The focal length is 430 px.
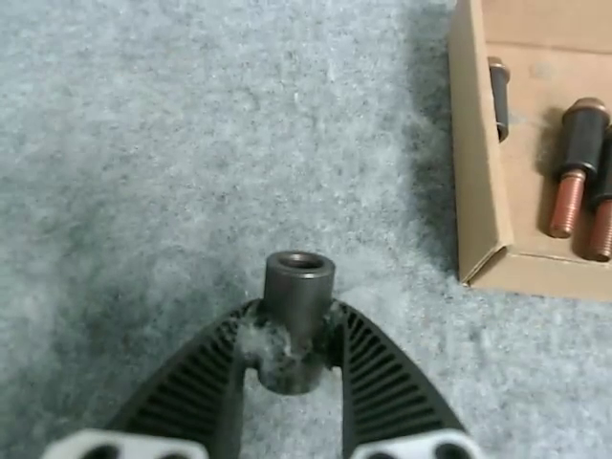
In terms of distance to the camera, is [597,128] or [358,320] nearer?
[358,320]

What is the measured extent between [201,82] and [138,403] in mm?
183

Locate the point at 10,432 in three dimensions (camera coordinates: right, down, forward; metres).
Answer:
(-0.106, 0.070, 0.147)

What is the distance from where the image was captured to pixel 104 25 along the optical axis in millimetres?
242

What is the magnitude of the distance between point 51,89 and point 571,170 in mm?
257

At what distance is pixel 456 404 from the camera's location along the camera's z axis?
0.161 m

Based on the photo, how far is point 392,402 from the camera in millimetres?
89

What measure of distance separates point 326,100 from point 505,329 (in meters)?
0.139

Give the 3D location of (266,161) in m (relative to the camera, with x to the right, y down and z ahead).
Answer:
(-0.024, -0.033, 0.206)

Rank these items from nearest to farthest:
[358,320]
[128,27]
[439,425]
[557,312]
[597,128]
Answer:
1. [439,425]
2. [358,320]
3. [557,312]
4. [597,128]
5. [128,27]

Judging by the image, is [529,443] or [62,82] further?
[62,82]

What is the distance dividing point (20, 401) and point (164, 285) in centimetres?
6.2

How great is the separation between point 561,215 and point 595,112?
58 mm

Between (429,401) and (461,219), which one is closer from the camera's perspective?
(429,401)

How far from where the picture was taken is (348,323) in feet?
0.378

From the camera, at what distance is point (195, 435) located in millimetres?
80

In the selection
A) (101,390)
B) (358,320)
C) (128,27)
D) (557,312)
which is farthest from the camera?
(128,27)

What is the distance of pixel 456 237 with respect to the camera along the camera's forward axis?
7.62 inches

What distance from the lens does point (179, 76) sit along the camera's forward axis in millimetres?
227

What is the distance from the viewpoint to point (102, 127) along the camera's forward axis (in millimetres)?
209

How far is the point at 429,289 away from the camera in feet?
0.594

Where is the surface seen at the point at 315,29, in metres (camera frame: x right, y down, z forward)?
(-0.001, -0.117, 0.252)

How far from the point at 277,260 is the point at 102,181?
120 mm
